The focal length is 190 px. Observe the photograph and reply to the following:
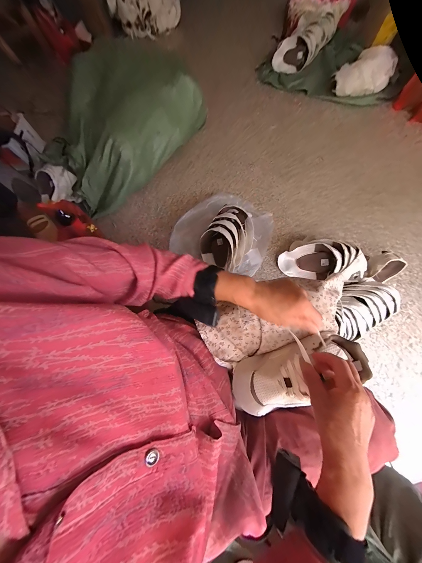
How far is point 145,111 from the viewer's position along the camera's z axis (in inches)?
30.04

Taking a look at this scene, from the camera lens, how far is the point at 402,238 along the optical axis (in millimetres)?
841

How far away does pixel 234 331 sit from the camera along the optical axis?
0.351m

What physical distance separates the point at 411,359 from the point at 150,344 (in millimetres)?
982

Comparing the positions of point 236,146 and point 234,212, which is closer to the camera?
point 234,212

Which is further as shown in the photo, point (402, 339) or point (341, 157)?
point (341, 157)

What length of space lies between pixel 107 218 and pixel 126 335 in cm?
90.4

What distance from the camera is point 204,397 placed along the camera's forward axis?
267 millimetres

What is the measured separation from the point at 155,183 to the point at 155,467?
1030 mm

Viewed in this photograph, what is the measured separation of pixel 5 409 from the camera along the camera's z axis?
120mm

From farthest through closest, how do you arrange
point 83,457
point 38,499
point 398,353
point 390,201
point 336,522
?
point 390,201
point 398,353
point 336,522
point 83,457
point 38,499

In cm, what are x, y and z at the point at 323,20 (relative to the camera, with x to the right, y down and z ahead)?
(67.5, -156.1, 112.6)

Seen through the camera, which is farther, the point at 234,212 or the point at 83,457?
the point at 234,212

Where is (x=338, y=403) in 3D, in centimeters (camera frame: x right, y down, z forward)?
(16.4, 15.7, 24.2)

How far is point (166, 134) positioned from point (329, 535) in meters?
1.178

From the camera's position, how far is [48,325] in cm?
15.2

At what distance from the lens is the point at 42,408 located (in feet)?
0.447

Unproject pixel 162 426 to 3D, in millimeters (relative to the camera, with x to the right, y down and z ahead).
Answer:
(-48, 143, 184)

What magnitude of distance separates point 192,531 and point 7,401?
17.3 cm

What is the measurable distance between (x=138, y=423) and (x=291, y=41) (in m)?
1.868

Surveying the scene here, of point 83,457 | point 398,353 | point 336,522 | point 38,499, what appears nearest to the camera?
point 38,499

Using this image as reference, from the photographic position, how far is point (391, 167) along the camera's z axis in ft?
3.146

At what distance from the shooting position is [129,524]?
0.483 feet
